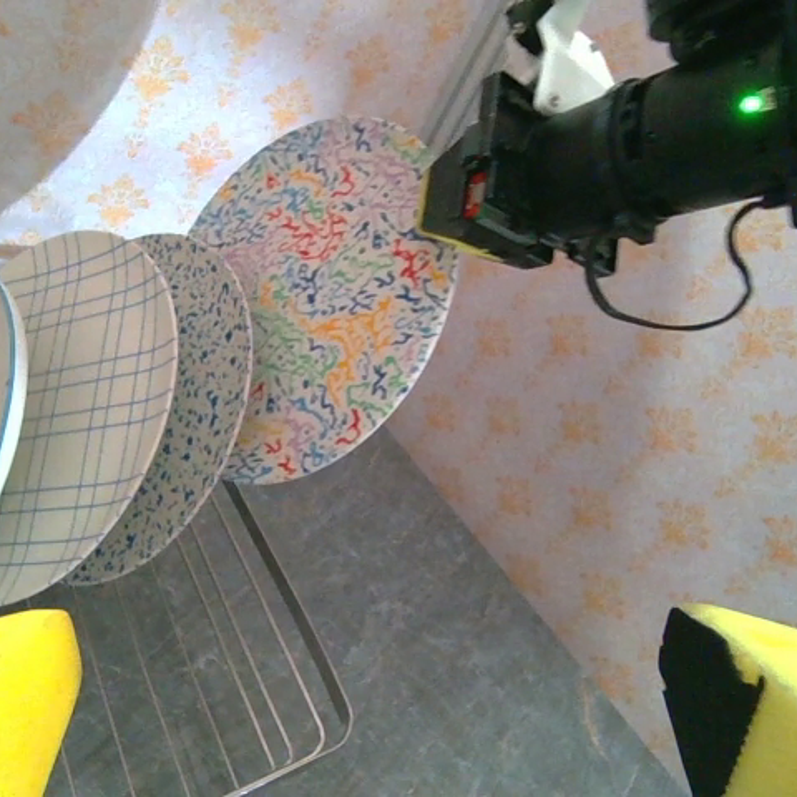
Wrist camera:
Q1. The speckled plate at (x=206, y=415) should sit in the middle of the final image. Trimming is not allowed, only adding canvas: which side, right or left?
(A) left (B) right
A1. (A)

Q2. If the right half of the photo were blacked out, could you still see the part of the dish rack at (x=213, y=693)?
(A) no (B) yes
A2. (B)

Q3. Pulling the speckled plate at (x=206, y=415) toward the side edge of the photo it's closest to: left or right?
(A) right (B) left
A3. (B)

